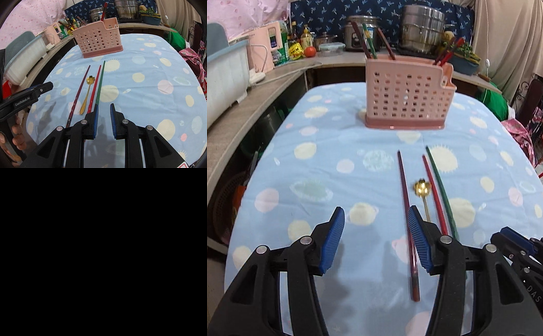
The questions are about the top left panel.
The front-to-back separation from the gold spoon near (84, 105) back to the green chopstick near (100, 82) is 3.7 cm.
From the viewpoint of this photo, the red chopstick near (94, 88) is 21.8 cm away.
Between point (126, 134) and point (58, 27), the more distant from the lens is point (58, 27).
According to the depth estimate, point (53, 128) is 16.9 cm from the camera.
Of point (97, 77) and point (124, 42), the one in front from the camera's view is point (97, 77).
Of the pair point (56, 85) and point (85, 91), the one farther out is point (56, 85).
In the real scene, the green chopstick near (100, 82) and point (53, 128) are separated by 19.2 cm, point to point.
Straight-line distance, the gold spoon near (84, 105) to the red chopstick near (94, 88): 5.7 cm.
